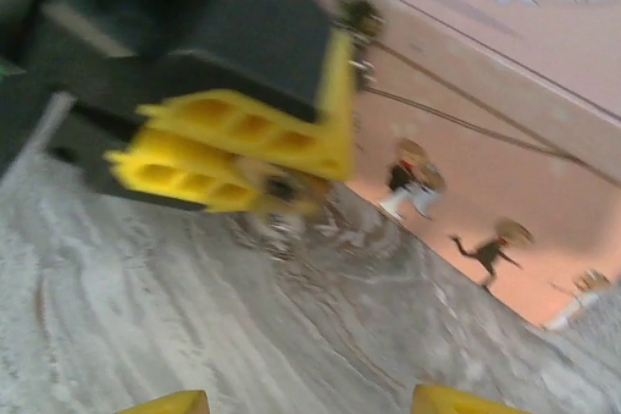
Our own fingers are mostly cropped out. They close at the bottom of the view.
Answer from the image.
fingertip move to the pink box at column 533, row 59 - Right 0.069 m; up 0.058 m; forward 0.085 m.
